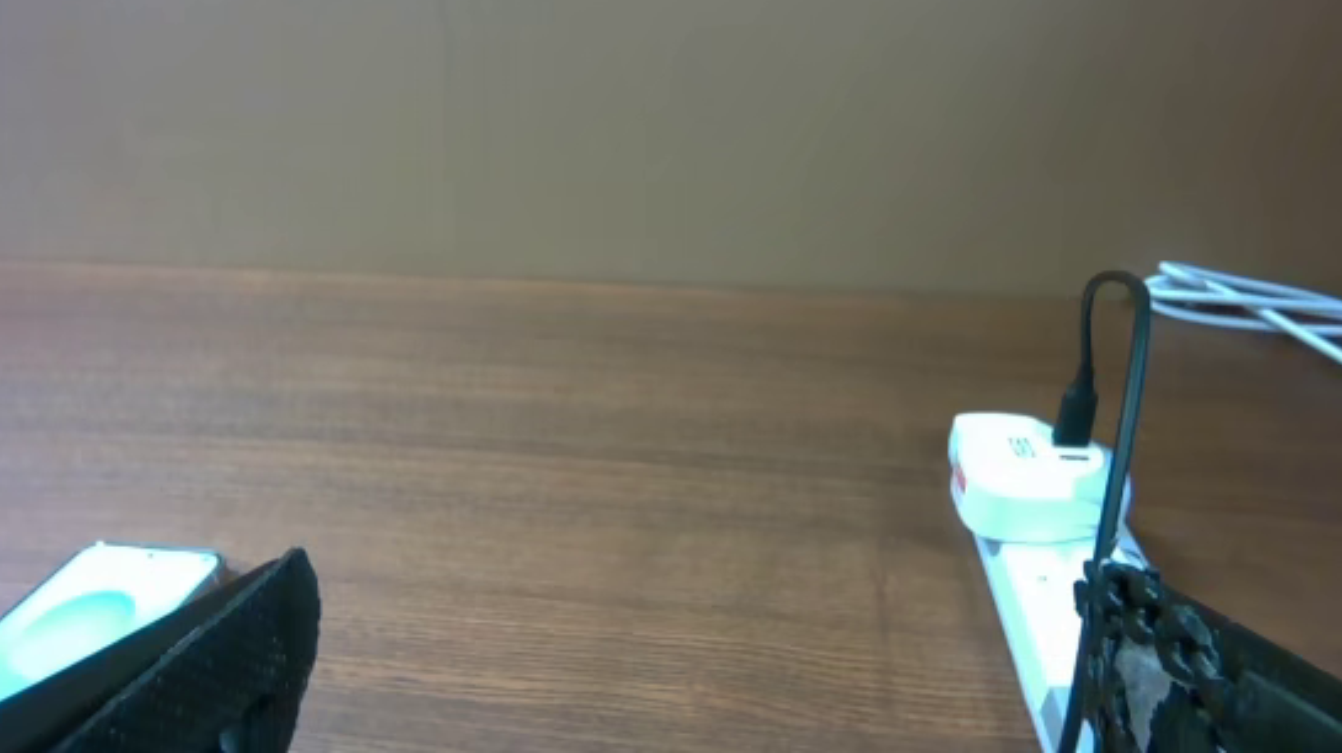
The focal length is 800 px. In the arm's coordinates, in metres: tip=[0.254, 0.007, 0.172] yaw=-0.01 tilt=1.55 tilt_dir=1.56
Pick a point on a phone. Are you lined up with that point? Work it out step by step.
Phone: pixel (124, 581)
Spot straight below the gripper: below the image
Error right in the image ≈ -0.243 m
Error up in the image ≈ 0.181 m
Image right, in the arm's axes = (cos(yaw), sin(yaw)) = (cos(-0.01), sin(-0.01)) = (1.000, -0.010)
Image up, in the arm's axes = (-sin(yaw), cos(yaw)) = (0.010, 1.000)
Move = error right · image right + error up · image up = -0.243 · (1.000, -0.010) + 0.181 · (0.010, 1.000) = (-0.241, 0.183) m
Goal = tip + move = (0.254, 0.007) + (-0.241, 0.183) = (0.013, 0.190) m
Length of the move = √((-0.241)² + 0.183²) = 0.303 m
Lined up (within 0.02 m)? 0.303 ≥ 0.02, so no
